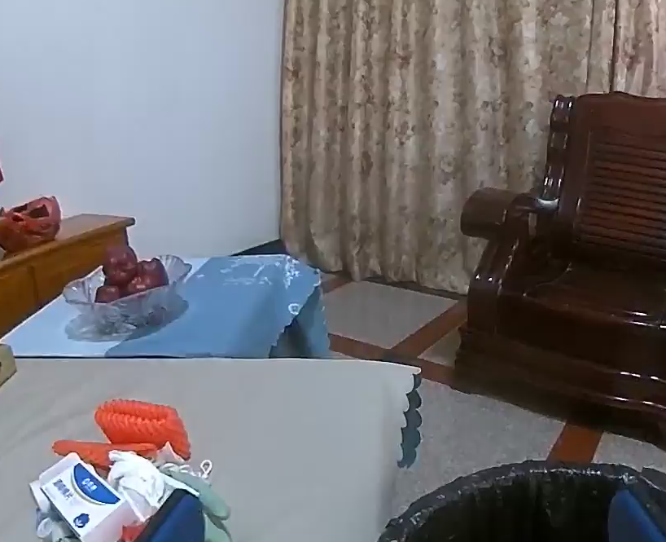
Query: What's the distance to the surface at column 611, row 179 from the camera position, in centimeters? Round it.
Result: 165 centimeters.
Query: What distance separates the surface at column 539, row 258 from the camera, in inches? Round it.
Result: 65 inches.
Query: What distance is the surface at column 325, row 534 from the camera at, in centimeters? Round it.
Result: 41 centimeters.
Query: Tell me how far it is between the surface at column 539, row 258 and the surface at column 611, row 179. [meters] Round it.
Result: 0.44 meters.
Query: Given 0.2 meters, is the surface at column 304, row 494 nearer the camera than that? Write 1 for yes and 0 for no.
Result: 0
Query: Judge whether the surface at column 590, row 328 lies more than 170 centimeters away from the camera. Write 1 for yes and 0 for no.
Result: 0
